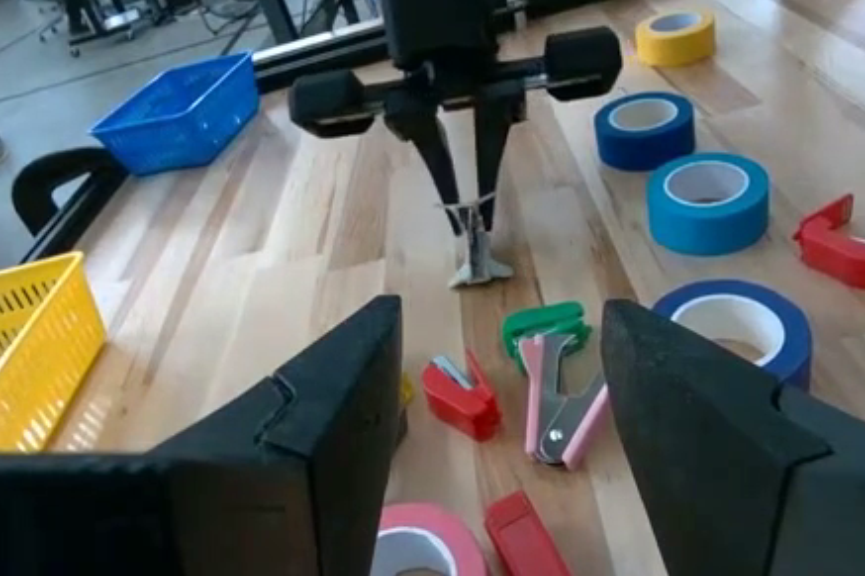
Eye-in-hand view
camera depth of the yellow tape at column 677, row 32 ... 20 inches
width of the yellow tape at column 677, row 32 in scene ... 2 inches
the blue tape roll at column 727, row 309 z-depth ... 11 inches
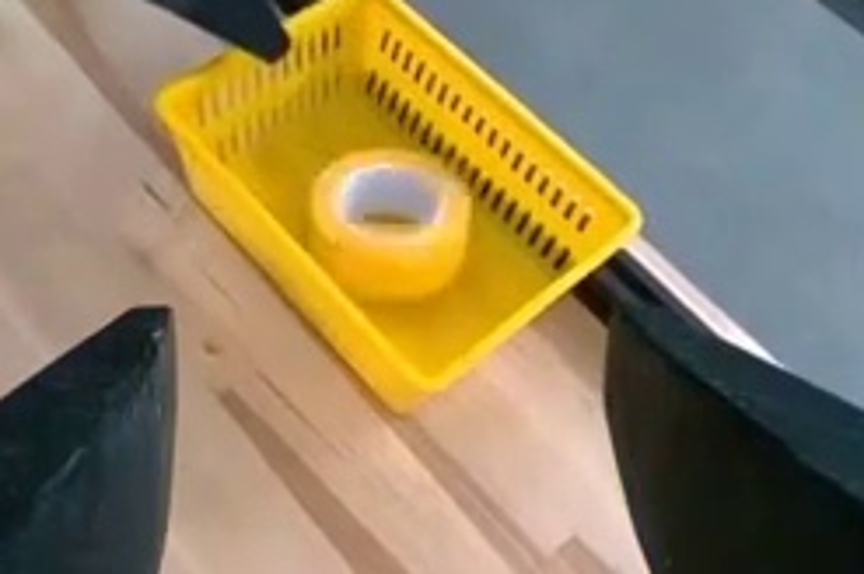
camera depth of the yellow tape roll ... 18 inches
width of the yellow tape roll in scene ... 2 inches
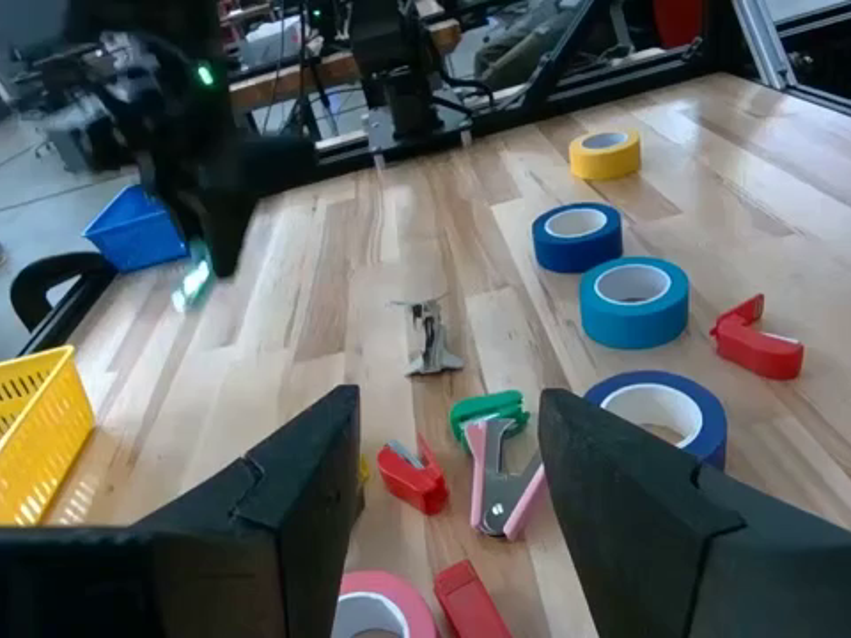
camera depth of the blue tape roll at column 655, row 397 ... 10 inches
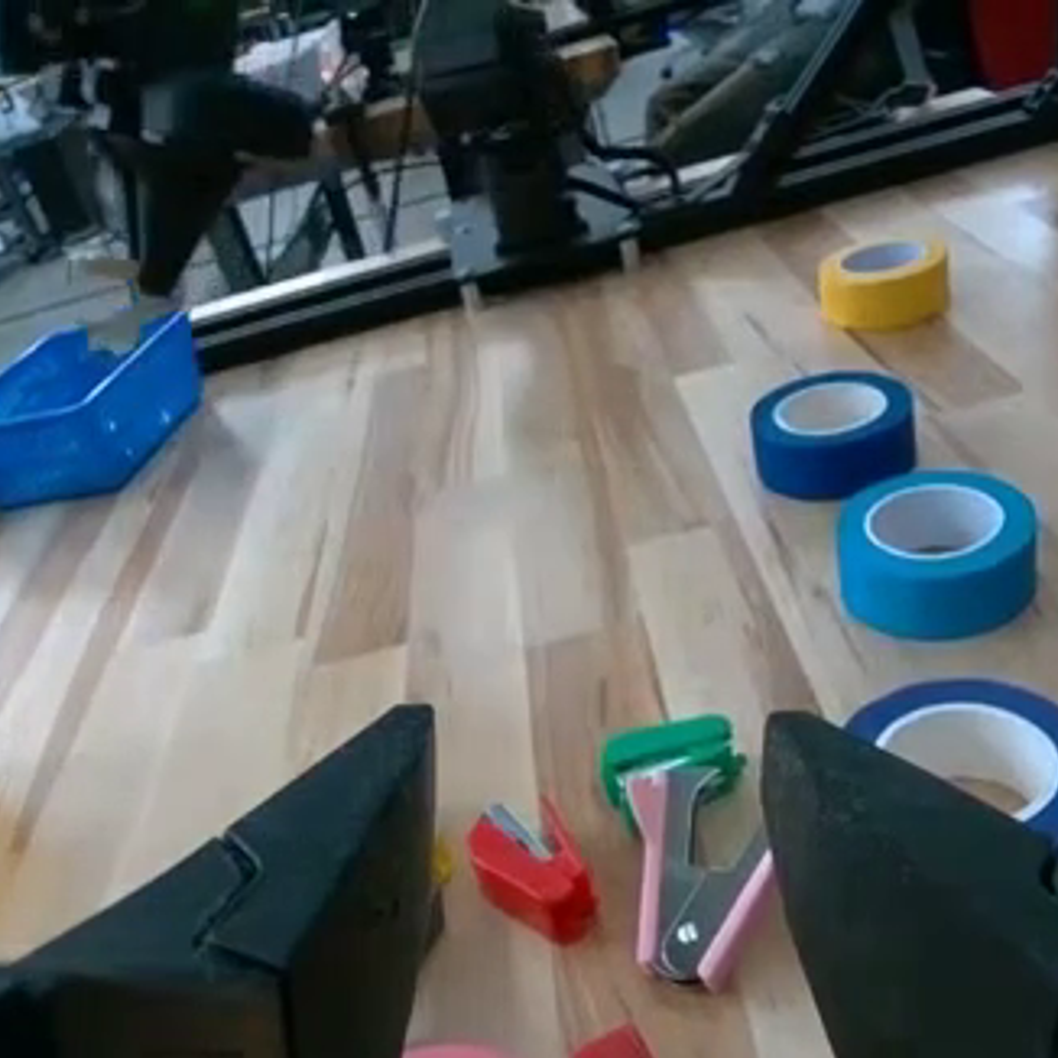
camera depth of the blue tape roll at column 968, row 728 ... 11 inches
